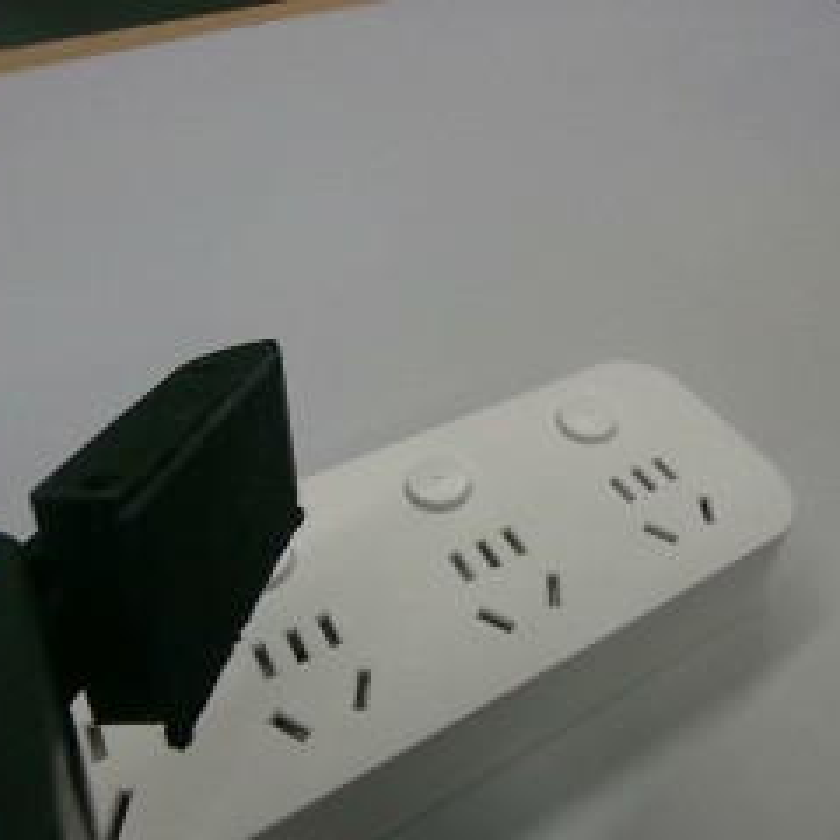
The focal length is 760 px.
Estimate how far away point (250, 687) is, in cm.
13.8
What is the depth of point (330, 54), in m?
0.466
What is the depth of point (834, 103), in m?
0.440
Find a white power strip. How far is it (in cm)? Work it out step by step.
Pixel: (537, 547)
Opposite edges: (329, 471), (506, 756)
Span in pixels = sqrt((506 - 329)^2 + (756 - 471)^2) = 335 px
Physical span: about 7.3 cm
Distance = focal length * physical span / span in pixels = 760 * 7.3 / 335 = 16.6 cm
